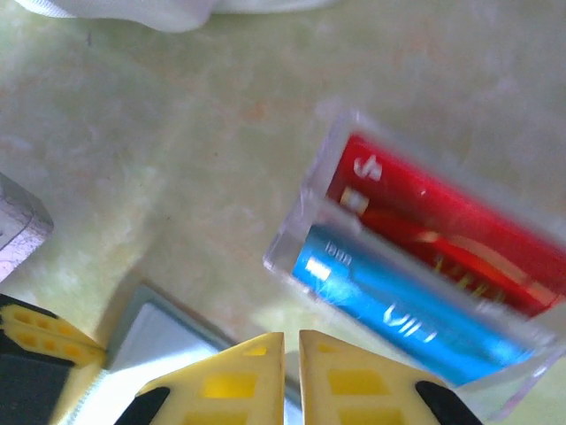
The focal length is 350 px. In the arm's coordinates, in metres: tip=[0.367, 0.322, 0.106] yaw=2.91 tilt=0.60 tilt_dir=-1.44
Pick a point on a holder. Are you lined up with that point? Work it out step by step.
Holder: at (156, 332)
Where the gripper would land if lowered vertically: (328, 308)
Error right in the picture ~ -0.104 m
Error up in the picture ~ -0.017 m
Picture right, in the arm's axes = (cos(yaw), sin(yaw)) = (cos(2.91), sin(2.91)) = (-0.973, 0.230)
Picture up, in the arm's axes = (-sin(yaw), cos(yaw)) = (-0.230, -0.973)
Move = error right * picture right + error up * picture up = -0.104 * (-0.973, 0.230) + (-0.017) * (-0.230, -0.973) = (0.105, -0.007) m
Goal = tip + move = (0.367, 0.322) + (0.105, -0.007) = (0.472, 0.315) m
Distance to move = sqrt(0.105**2 + (-0.007)**2) = 0.105 m
Lined up (within 0.02 m)? 0.105 >= 0.02, so no
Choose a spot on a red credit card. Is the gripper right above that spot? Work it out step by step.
Red credit card: at (441, 212)
Where the gripper would land if lowered vertically: (328, 308)
Error right in the picture ~ 0.046 m
Error up in the picture ~ 0.039 m
Picture right, in the arm's axes = (cos(yaw), sin(yaw)) = (cos(2.91), sin(2.91)) = (-0.973, 0.230)
Picture up, in the arm's axes = (-sin(yaw), cos(yaw)) = (-0.230, -0.973)
Move = error right * picture right + error up * picture up = 0.046 * (-0.973, 0.230) + 0.039 * (-0.230, -0.973) = (-0.054, -0.027) m
Goal = tip + move = (0.367, 0.322) + (-0.054, -0.027) = (0.313, 0.295) m
Distance to move = sqrt((-0.054)**2 + (-0.027)**2) = 0.060 m
Lined up (within 0.02 m)? 0.060 >= 0.02, so no
